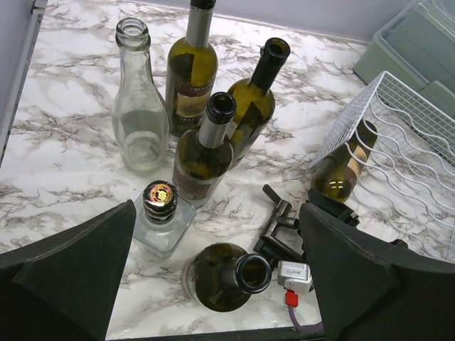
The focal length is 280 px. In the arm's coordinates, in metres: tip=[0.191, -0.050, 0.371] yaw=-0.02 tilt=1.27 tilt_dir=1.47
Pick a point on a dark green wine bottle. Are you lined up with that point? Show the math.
Dark green wine bottle: pixel (222, 277)
Where the gripper would land if lowered vertically: (177, 263)
Offset right in the picture: about 0.031 m
Offset up in the picture: about -0.029 m
Picture right, in the arm's axes = (cos(yaw), sin(yaw)) = (cos(-0.02), sin(-0.02)) = (1.000, -0.020)
Picture up, in the arm's axes = (-sin(yaw), cos(yaw)) = (0.020, 1.000)
Move = offset right * picture right + offset up * picture up = 0.031 * (1.000, -0.020) + (-0.029) * (0.020, 1.000) = (0.030, -0.030) m
New position = tip + move = (0.191, -0.050) + (0.030, -0.030) = (0.221, -0.080) m
Length of the move = sqrt(0.030^2 + (-0.030)^2) = 0.042 m
Lined up (within 0.02 m)? 0.042 >= 0.02, so no
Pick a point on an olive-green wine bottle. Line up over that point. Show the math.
Olive-green wine bottle: pixel (192, 58)
Where the gripper would land if lowered vertically: (177, 263)
Offset right in the picture: about -0.008 m (measured parallel to the ground, though from here the point appears right of the landing spot)
Offset up in the picture: about 0.252 m
Picture right, in the arm's axes = (cos(yaw), sin(yaw)) = (cos(-0.02), sin(-0.02)) = (1.000, -0.020)
Picture up, in the arm's axes = (-sin(yaw), cos(yaw)) = (0.020, 1.000)
Move = offset right * picture right + offset up * picture up = -0.008 * (1.000, -0.020) + 0.252 * (0.020, 1.000) = (-0.003, 0.252) m
New position = tip + move = (0.191, -0.050) + (-0.003, 0.252) = (0.188, 0.202) m
Length of the move = sqrt((-0.003)^2 + 0.252^2) = 0.252 m
Lined up before the move (within 0.02 m)? 0.252 >= 0.02, so no
